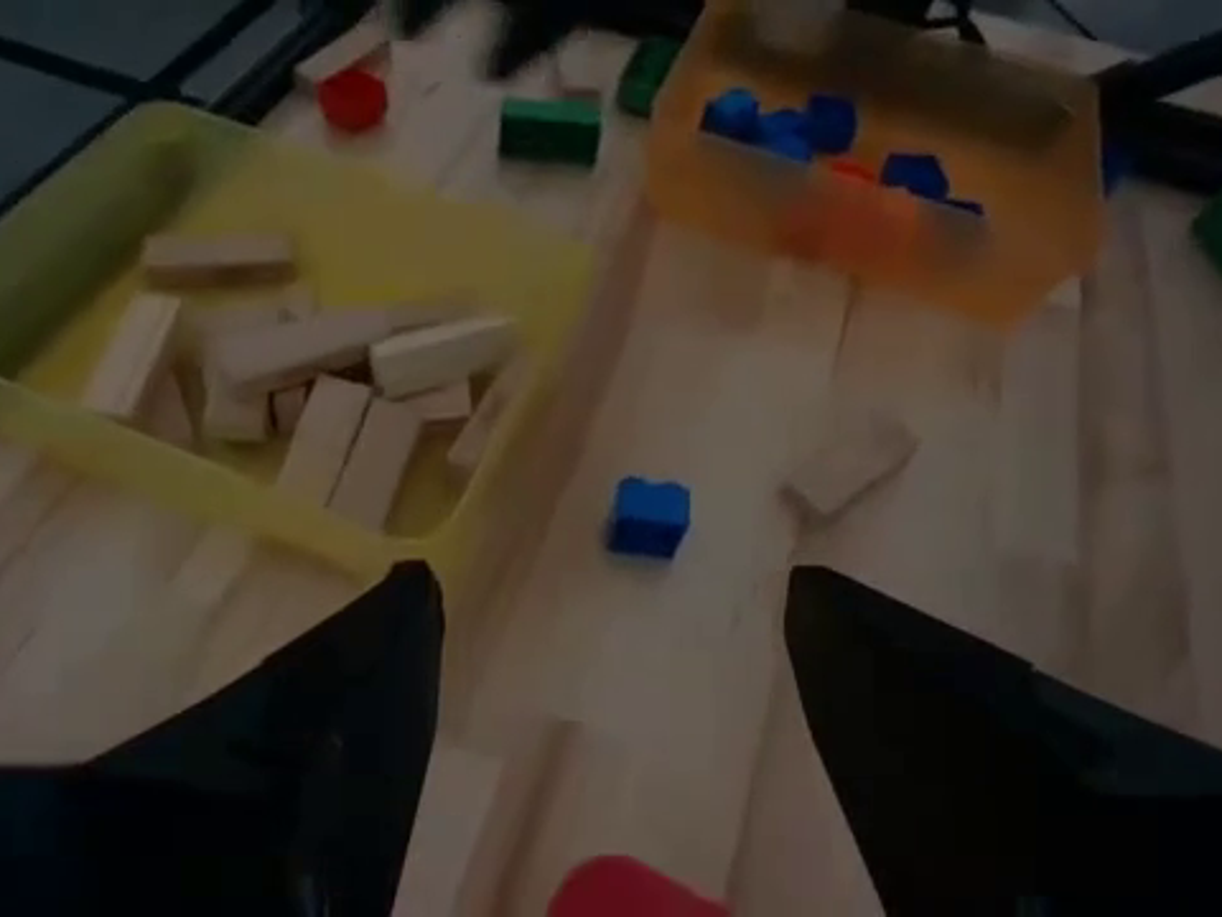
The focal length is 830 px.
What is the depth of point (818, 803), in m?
0.32
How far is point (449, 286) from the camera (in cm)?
44.4
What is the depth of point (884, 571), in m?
0.39
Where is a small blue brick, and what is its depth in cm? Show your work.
Location: (645, 531)
Endpoints: (611, 513), (689, 524)
Size in pixels = sqrt((689 - 611)^2 + (524 - 513)^2) = 79 px
Real size: about 3.4 cm
Depth = focal length * real size / size in pixels = 830 * 3.4 / 79 = 35.7 cm
